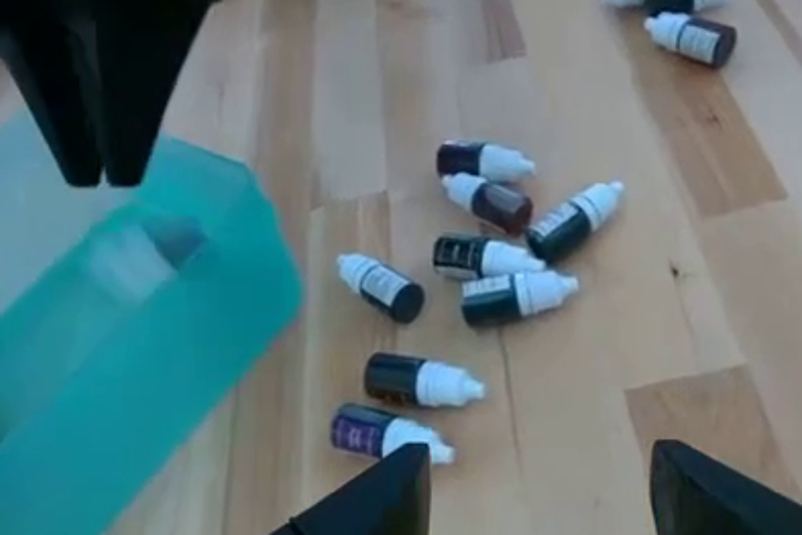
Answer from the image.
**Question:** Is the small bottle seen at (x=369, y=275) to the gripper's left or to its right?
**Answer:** Left.

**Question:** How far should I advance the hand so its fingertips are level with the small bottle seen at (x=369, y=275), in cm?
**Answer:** Approximately 18.6 centimeters.

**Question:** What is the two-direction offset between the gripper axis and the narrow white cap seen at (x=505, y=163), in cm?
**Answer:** Left: 0.1 centimeters and up: 3.6 centimeters.

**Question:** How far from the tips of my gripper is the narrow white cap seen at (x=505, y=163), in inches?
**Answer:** Approximately 9.1 inches.

